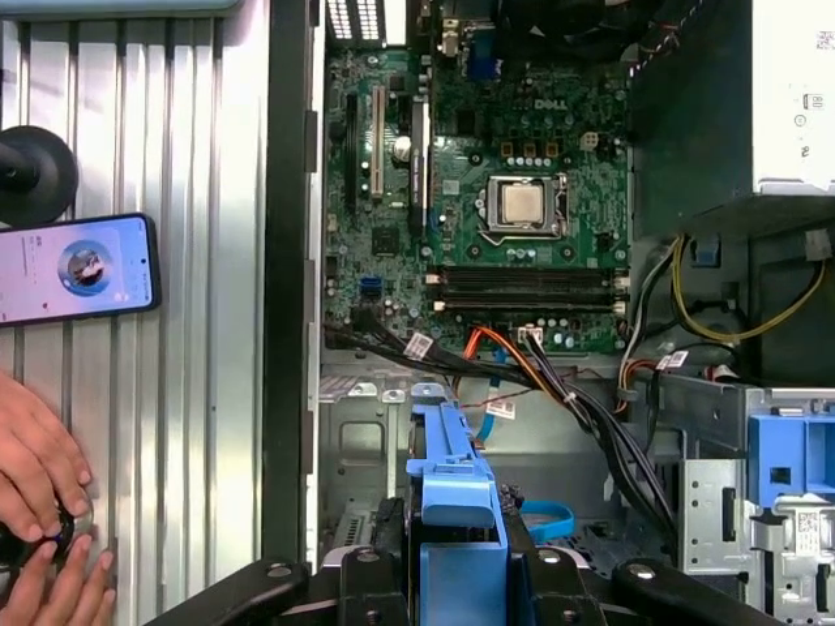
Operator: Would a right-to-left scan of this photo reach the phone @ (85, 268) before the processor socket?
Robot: no
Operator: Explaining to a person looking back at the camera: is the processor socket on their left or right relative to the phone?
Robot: left
